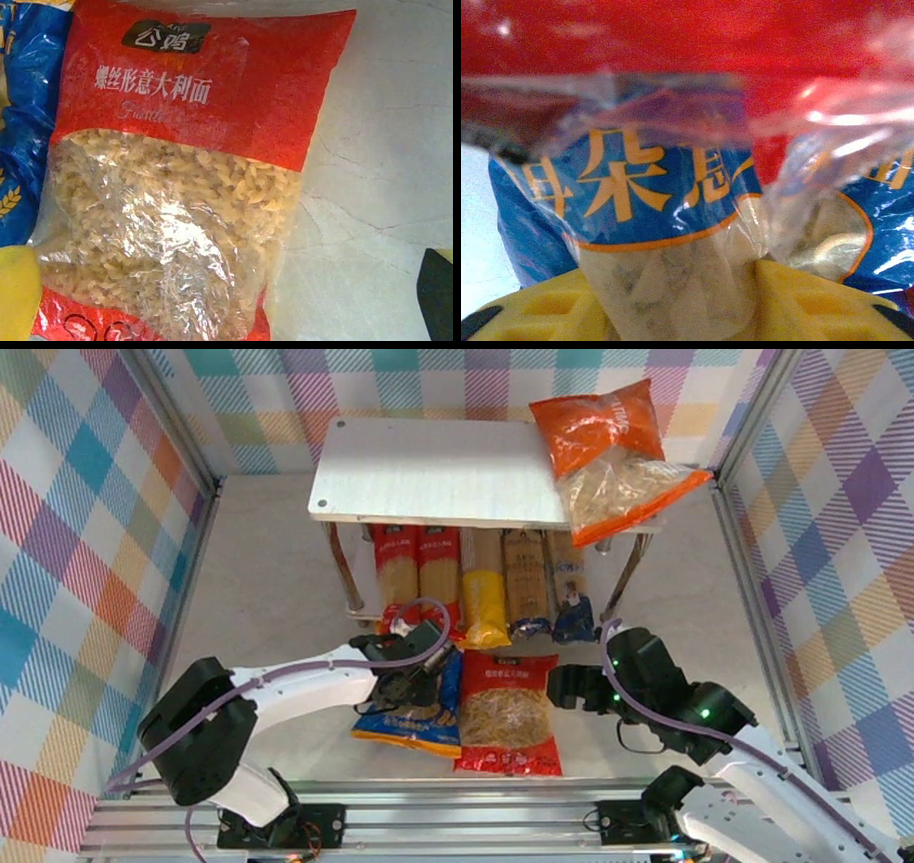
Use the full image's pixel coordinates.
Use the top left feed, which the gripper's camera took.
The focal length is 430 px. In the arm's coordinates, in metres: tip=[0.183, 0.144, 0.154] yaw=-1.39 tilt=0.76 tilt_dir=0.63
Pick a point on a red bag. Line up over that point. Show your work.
Red bag: at (208, 87)
Spot straight below the gripper: (335, 229)
Offset right in the image ~ -0.050 m
Offset up in the image ~ 0.071 m
Image right, in the arm's axes = (cos(yaw), sin(yaw)) = (cos(-1.39), sin(-1.39)) = (0.180, -0.984)
Image up, in the arm's axes = (-sin(yaw), cos(yaw)) = (0.984, 0.180)
Move = offset right * image right + offset up * image up = -0.050 * (0.180, -0.984) + 0.071 * (0.984, 0.180) = (0.061, 0.062) m
New position = tip + move = (0.183, 0.144) + (0.061, 0.062) = (0.244, 0.206) m
Distance to move = sqrt(0.061**2 + 0.062**2) = 0.087 m
Lined up before moving (within 0.02 m)? 0.087 >= 0.02, so no
